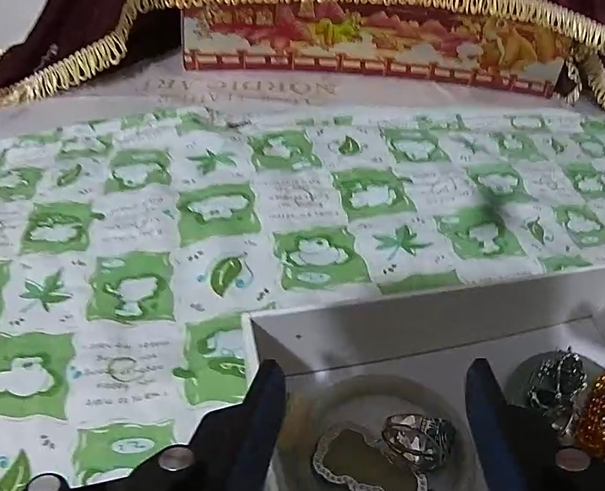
camera range to the spot at pixel <13, 17>: 535 mm
camera-to-spot at pixel <597, 333> distance: 204 mm
camera-to-spot at pixel <387, 301> distance: 159 mm
sensor-to-spot at pixel <478, 485> distance: 151 mm
real distance the spot at pixel <597, 333> to the spot at pixel <585, 55>: 391 mm
the spot at pixel <464, 177> depth from viewpoint: 292 mm
the spot at pixel <585, 55> camera depth: 431 mm
